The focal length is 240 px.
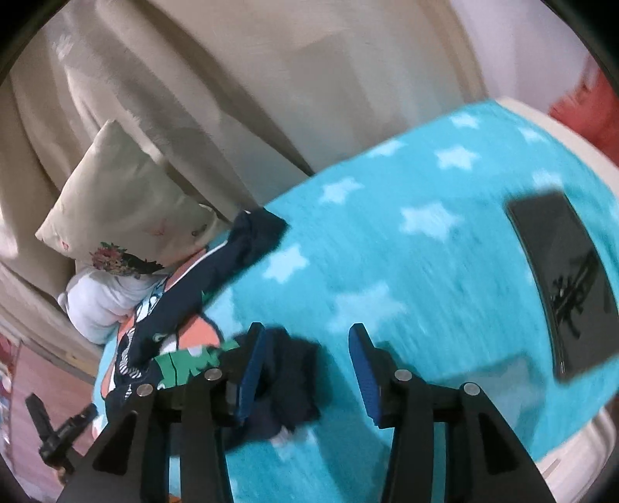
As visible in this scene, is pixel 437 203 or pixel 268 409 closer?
pixel 268 409

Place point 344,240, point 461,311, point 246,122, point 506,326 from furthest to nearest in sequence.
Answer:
point 246,122, point 344,240, point 461,311, point 506,326

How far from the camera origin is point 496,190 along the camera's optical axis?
0.161 m

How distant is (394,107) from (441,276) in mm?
270

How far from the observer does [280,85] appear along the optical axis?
0.241 meters

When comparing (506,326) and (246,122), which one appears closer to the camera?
(506,326)

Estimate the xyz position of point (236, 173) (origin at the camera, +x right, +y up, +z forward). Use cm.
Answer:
(-10.6, 14.1, 33.4)

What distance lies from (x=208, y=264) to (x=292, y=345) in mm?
196

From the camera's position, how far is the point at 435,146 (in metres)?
0.239

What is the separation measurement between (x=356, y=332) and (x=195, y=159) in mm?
332

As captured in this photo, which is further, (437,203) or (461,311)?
(437,203)

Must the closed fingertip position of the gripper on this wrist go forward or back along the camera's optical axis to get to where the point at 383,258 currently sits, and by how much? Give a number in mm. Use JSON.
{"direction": "forward", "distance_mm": 66}

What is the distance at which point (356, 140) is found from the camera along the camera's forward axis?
1.041 feet

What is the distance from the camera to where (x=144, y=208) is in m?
0.286

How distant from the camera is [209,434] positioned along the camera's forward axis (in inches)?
1.92

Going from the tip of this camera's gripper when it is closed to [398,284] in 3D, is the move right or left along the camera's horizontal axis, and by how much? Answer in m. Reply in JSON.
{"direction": "right", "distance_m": 0.070}

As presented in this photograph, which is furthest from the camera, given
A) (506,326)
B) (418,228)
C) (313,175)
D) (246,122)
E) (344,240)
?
(313,175)

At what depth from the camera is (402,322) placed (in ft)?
0.507

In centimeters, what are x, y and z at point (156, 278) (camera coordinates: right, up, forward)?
(-32.7, -2.9, 44.5)

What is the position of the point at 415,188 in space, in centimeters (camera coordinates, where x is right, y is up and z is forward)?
(11.3, 8.0, 22.0)

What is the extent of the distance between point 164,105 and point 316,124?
8.45 inches

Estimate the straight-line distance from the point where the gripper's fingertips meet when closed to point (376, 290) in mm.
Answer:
77

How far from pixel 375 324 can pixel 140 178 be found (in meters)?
0.332

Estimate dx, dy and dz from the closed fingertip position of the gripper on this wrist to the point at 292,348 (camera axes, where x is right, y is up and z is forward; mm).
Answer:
(-11, -23, 33)

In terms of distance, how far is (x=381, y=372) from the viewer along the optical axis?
0.079 m

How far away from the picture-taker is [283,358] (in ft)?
0.512

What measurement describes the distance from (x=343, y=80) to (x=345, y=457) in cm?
39.6
